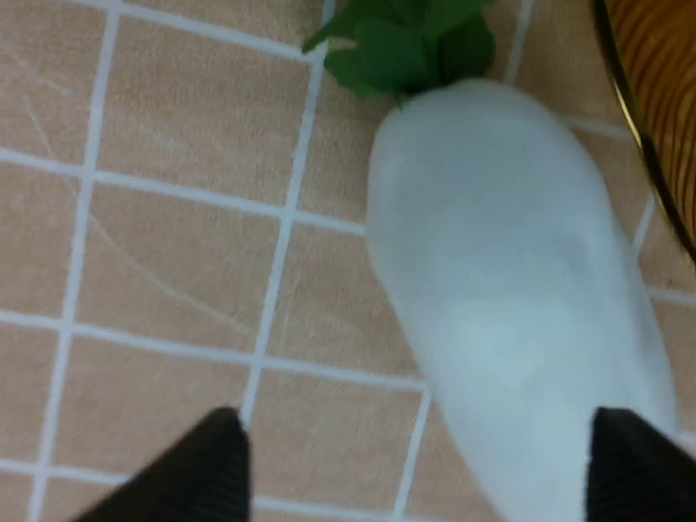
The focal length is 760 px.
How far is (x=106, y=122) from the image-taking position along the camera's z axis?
19.1cm

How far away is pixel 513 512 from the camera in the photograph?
0.588 feet

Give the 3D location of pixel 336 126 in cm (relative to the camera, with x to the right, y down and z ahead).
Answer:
(-0.3, -3.4, 19.5)

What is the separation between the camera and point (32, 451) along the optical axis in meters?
0.205

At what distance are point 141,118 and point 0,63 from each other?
3.3cm

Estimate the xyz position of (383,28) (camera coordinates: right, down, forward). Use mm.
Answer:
(8, -51, 166)

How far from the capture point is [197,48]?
189 millimetres

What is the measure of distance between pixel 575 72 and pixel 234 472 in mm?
141

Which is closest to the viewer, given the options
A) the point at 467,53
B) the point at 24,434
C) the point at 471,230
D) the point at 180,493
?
the point at 180,493

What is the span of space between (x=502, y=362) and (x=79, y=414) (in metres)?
0.114

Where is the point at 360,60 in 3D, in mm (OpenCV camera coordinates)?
(3, -46, 177)

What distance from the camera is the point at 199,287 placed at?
20.0 centimetres

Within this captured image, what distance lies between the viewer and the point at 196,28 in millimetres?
188

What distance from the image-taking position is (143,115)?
19.1cm

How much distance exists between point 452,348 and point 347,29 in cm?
8.1

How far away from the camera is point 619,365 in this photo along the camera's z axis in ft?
0.523

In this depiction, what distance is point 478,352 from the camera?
15.7cm

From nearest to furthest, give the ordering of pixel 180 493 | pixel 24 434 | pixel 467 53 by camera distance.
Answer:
pixel 180 493 < pixel 467 53 < pixel 24 434

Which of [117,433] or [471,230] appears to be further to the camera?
[117,433]

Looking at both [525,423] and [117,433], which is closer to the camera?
[525,423]

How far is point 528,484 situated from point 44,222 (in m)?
0.132

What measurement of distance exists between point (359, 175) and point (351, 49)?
3.2 centimetres

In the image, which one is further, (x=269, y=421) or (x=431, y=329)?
(x=269, y=421)
